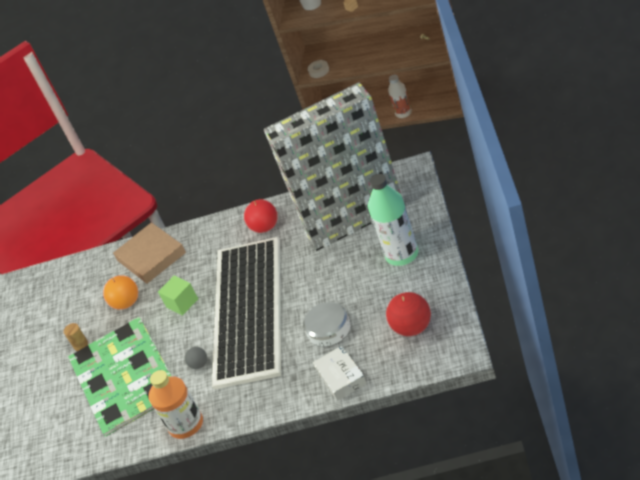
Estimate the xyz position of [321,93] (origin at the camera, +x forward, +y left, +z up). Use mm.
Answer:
(4102, -5, 506)

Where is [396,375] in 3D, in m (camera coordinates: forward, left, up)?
(2.108, -0.136, -0.240)

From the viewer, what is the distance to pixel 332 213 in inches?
92.22

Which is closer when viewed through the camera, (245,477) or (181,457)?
(181,457)

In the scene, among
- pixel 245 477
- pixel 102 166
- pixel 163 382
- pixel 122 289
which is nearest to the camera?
pixel 163 382

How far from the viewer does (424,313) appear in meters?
2.121

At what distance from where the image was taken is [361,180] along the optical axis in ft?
7.614

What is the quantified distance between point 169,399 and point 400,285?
1.620 ft

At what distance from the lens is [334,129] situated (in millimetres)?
2223

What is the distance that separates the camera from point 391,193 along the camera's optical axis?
2197mm

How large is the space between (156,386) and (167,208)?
191.4cm

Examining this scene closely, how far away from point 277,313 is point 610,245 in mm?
1354

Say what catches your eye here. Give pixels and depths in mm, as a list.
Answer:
- box (339, 373): 2112 mm
- can (326, 324): 2192 mm

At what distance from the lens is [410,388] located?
2.079 meters

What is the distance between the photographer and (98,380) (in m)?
2.285

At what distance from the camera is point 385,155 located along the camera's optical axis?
2.307 m

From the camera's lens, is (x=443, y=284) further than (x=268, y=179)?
No

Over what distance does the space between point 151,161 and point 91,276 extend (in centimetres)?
165.9
